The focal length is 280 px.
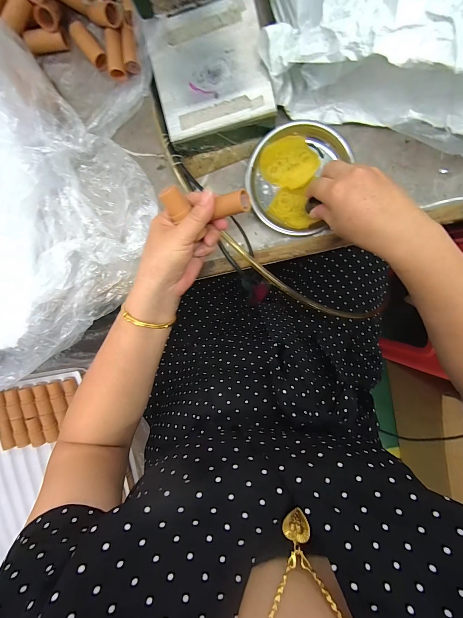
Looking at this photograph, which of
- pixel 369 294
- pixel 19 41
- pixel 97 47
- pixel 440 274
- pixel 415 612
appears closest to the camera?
pixel 415 612

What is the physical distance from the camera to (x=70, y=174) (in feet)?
1.12

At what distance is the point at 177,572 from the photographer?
0.16 metres

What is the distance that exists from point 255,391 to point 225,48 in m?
0.37

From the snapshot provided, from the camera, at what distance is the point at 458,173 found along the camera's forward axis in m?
0.34

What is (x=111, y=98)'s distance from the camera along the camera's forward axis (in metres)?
0.35

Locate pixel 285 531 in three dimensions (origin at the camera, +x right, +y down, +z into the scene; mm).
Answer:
(36, 147, 183)

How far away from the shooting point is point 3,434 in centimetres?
54.2

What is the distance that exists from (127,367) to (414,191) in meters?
0.41

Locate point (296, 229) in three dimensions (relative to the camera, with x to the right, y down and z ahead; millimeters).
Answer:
(84, -103, 358)

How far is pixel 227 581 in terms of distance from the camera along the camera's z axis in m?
0.16

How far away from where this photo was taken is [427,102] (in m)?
0.32

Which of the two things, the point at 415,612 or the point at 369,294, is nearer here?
the point at 415,612

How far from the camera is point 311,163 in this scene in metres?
0.35

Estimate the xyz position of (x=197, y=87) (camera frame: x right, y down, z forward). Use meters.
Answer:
(-0.038, -0.244, 0.305)

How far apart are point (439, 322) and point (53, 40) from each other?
53.7 cm

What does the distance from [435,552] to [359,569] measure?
47 mm

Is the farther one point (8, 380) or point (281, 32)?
point (8, 380)

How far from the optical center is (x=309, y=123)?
0.33 metres

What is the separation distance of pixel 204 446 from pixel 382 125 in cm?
39.7

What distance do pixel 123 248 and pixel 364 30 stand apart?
313 millimetres

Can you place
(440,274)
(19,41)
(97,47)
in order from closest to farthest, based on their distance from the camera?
(440,274) → (19,41) → (97,47)
